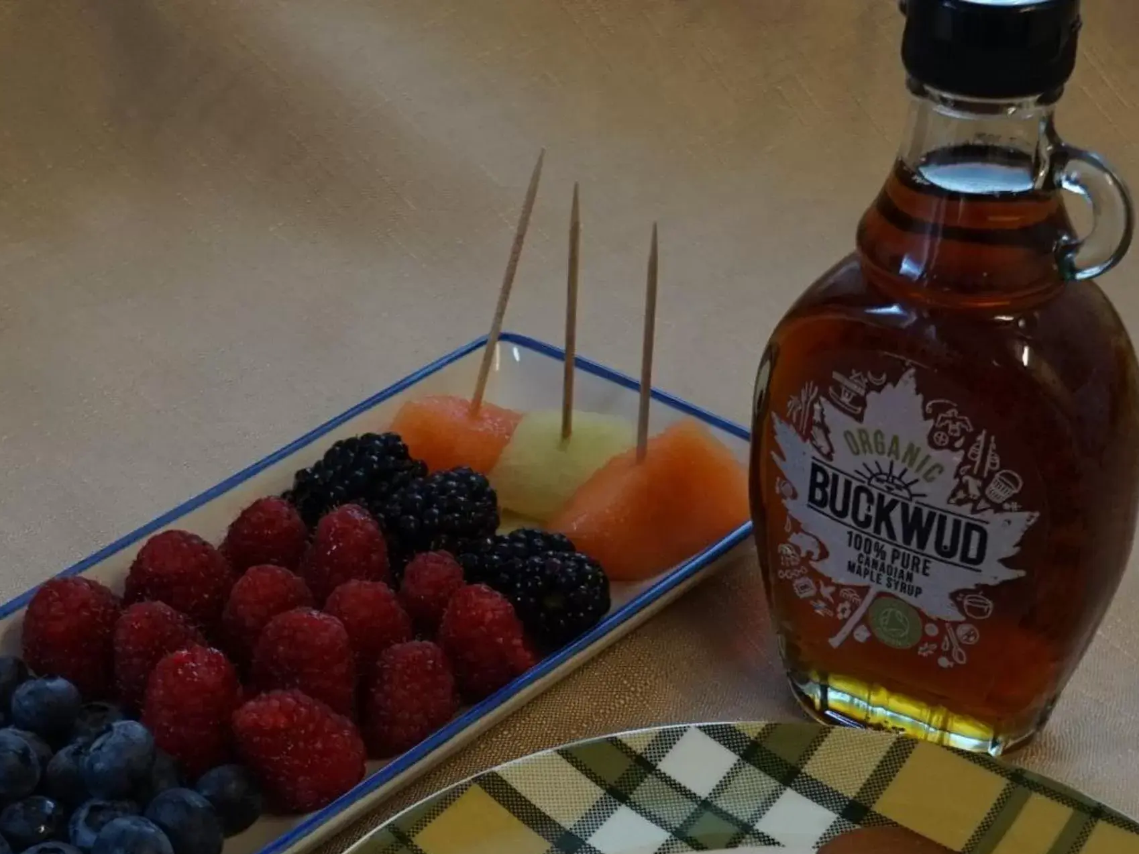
Is the cantaloupe chunk at pixel column 658, row 502 more distant from the camera than 130 cm?
[A] Yes [B] No
Answer: B
Is distance camera to the wooden toothpick at pixel column 508, row 287 smaller than 80 cm?
[A] No [B] Yes
Answer: B
Which has the larger distance to the camera, the blackberry at pixel column 543, row 583 or point column 99, row 153?
[A] point column 99, row 153 [B] the blackberry at pixel column 543, row 583
Answer: A
Find the distance between point column 141, row 297 and the camera.
[A] 198.4 cm [B] 75.2 cm [C] 122.1 cm [D] 46.3 cm
Answer: B
Is point column 308, row 173 more distant from the camera than 200 cm?
[A] Yes [B] No
Answer: B
Any idea how far the blackberry at pixel column 543, row 583 is from the cantaloupe chunk at pixel column 658, row 502?
[A] 2.5 cm [B] 4.4 cm
Answer: B
distance camera point column 401, row 340
[A] 72.8 cm [B] 44.0 cm [C] 120.6 cm
Answer: A
How far do you reckon point column 401, row 340 is from the wooden toothpick at pixel column 508, row 287?
[A] 3.3 cm [B] 5.9 cm [C] 10.7 cm
Answer: C
